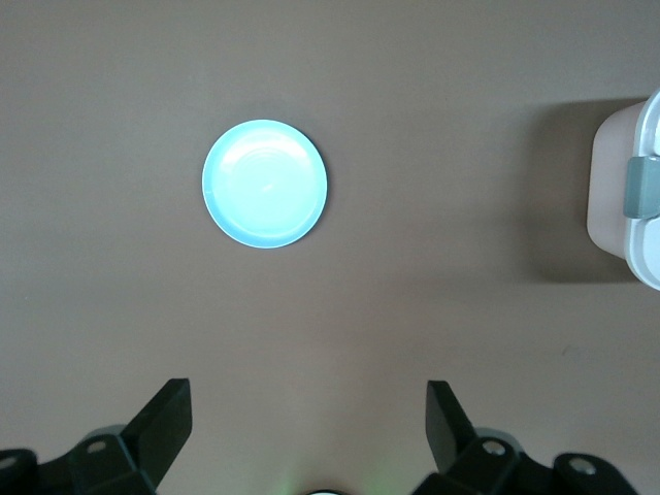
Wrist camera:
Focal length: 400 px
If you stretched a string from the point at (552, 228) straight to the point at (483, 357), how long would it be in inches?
8.7 inches.

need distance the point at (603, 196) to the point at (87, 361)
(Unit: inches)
32.8 inches.

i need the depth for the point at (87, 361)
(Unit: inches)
26.9 inches.

